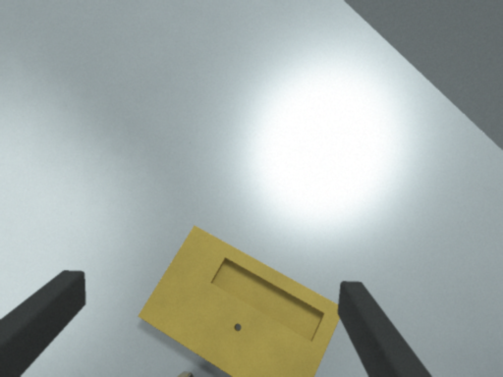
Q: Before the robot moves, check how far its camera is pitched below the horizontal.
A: roughly 70°
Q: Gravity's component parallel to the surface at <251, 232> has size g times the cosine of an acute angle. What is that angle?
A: roughly 90°
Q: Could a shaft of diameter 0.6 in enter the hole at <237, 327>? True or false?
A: false
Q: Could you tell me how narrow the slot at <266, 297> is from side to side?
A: roughly 1.1 in
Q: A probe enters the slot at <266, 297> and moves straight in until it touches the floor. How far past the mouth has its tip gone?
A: roughly 0.4 in
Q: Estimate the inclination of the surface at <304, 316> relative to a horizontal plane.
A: roughly 0°
